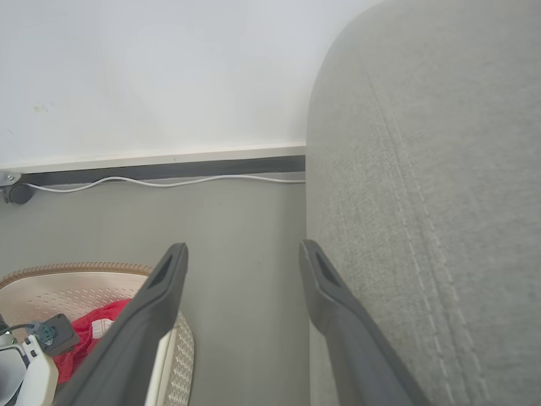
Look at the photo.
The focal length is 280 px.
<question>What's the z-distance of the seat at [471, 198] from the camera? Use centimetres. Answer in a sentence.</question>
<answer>The camera is separated from the seat at [471, 198] by 10.5 cm.</answer>
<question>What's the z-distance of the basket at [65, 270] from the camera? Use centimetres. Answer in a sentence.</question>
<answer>The camera is separated from the basket at [65, 270] by 33.5 cm.</answer>
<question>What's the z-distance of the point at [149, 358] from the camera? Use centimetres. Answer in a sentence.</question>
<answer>The camera is separated from the point at [149, 358] by 6.6 cm.</answer>
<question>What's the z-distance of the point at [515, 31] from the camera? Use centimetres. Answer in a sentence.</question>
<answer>The camera is separated from the point at [515, 31] by 15.8 cm.</answer>
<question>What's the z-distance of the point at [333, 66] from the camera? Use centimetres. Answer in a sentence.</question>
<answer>The camera is separated from the point at [333, 66] by 26.9 cm.</answer>
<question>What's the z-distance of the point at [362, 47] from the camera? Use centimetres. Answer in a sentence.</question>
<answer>The camera is separated from the point at [362, 47] by 22.8 cm.</answer>
